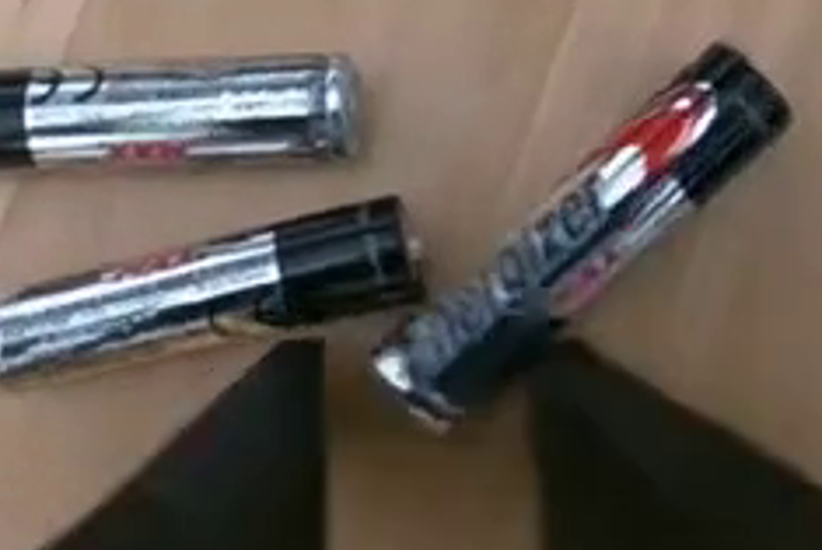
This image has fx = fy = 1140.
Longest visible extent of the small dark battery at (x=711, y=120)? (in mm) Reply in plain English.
The physical length of the small dark battery at (x=711, y=120) comes to roughly 39 millimeters.

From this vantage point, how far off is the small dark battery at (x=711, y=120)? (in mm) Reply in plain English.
The range from the camera to the small dark battery at (x=711, y=120) is 90 millimeters.

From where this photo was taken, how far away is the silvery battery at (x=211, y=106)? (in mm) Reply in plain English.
The range from the camera to the silvery battery at (x=211, y=106) is 97 millimeters.

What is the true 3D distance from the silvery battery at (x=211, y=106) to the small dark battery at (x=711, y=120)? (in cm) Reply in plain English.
Between the silvery battery at (x=211, y=106) and the small dark battery at (x=711, y=120), the distance is 4.1 centimeters.

